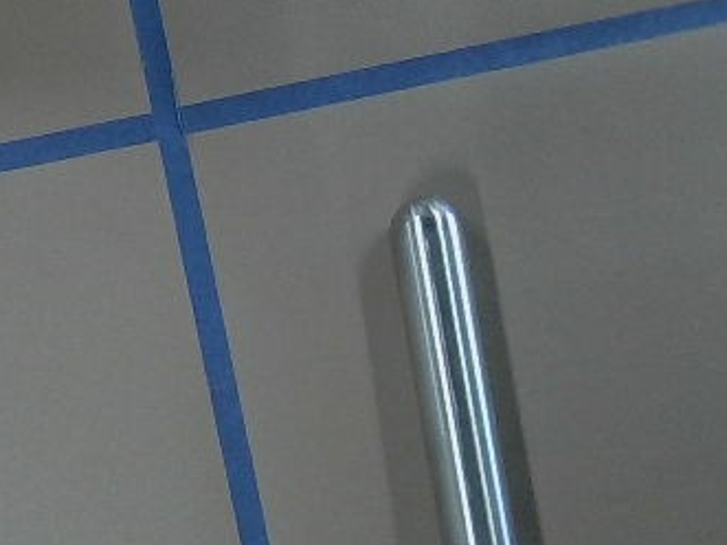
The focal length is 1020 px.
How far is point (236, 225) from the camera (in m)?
0.355
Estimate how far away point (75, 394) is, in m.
0.357
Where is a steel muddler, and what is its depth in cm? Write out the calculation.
Pixel: (477, 506)
Opposite edges: (441, 515), (515, 504)
Apparent size = √((515 − 441)² + (515 − 504)²) = 75 px
Actual size ≈ 2.5 cm
Distance = focal length × actual size ÷ apparent size = 1020 × 2.5 ÷ 75 = 34.0 cm
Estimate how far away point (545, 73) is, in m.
0.354
